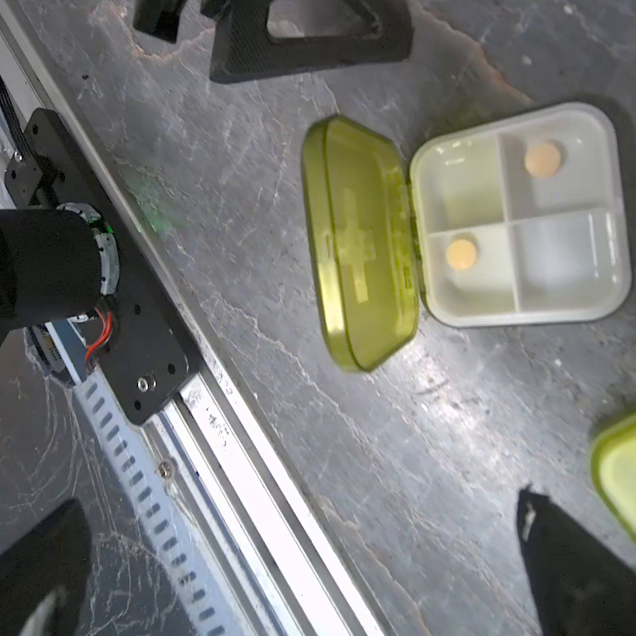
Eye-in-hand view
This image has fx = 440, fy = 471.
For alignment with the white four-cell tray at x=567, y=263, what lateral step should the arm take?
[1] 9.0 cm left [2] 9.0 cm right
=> [2] 9.0 cm right
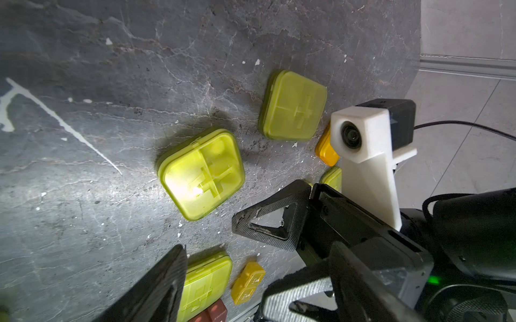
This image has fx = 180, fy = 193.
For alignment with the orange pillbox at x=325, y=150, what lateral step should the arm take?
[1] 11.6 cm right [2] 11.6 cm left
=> [1] 11.6 cm right
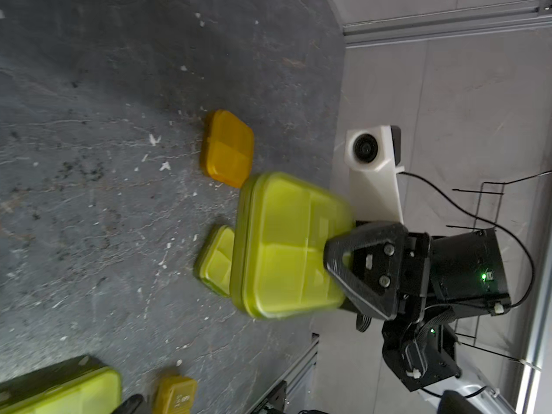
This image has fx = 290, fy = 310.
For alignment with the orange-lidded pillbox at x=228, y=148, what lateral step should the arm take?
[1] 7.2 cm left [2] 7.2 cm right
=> [1] 7.2 cm left
